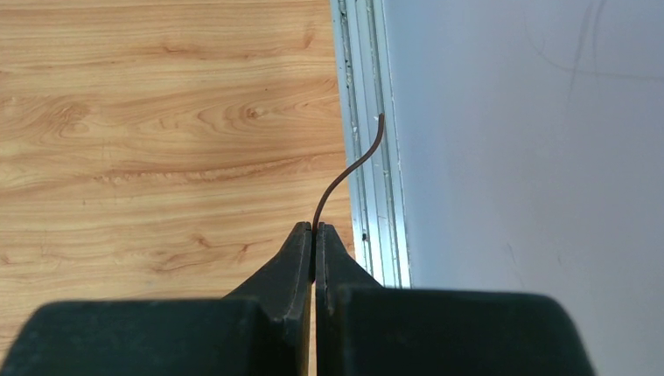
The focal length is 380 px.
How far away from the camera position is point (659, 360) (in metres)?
0.16

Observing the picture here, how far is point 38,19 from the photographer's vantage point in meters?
0.31

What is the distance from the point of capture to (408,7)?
1.119 ft

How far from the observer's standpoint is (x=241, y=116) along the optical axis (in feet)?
1.12

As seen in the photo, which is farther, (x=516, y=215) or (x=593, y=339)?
(x=516, y=215)

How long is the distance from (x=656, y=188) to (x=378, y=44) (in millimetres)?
287

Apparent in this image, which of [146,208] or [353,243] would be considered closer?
[146,208]

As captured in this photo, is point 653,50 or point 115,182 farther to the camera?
point 115,182

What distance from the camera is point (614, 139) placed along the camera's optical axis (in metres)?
0.17

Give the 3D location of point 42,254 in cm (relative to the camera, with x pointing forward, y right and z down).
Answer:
(30.5, -24.7, 5.7)

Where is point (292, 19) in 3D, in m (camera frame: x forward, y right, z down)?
(0.353, -0.038, -0.160)

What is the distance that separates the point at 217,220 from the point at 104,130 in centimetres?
12.6

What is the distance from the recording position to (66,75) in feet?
1.02

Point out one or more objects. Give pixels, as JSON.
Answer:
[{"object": "curved stub", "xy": [351, 170]}]

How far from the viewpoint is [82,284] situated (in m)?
0.31

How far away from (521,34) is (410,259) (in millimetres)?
241

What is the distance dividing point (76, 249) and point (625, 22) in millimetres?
392

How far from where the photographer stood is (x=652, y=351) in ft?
0.53
